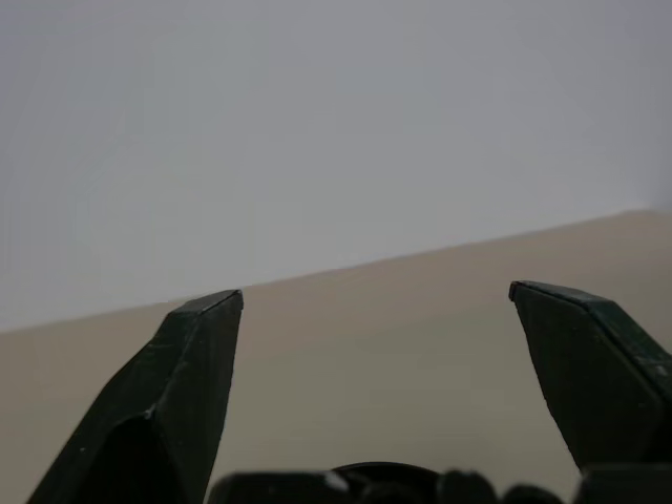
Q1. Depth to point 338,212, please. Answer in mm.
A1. Looks like 571 mm.

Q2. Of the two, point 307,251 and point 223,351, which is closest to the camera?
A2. Point 223,351 sits closer.

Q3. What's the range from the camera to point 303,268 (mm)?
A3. Approximately 580 mm.

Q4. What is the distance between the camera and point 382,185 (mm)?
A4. 577 mm.

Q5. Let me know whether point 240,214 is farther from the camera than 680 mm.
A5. no

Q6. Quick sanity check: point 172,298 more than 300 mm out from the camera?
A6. yes

